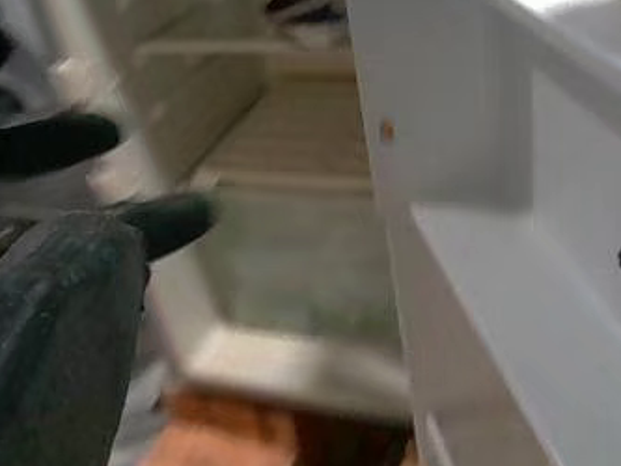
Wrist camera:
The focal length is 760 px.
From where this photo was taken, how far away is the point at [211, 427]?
1.038 metres
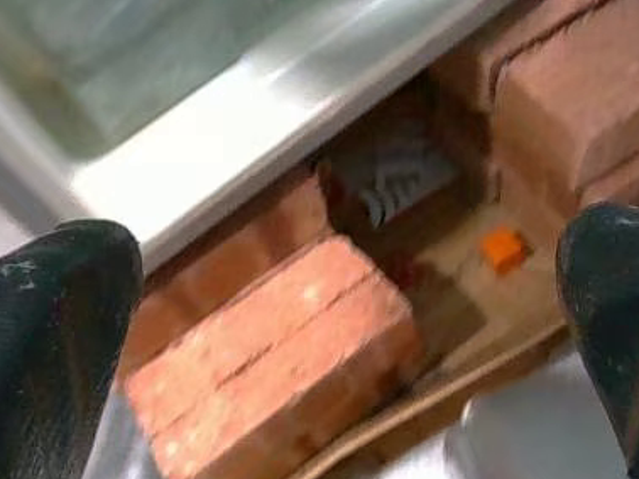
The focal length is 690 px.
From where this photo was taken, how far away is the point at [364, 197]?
0.714 metres
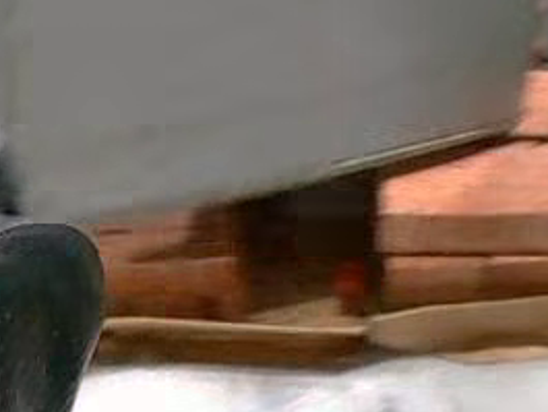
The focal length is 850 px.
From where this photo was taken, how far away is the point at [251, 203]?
1.039 metres
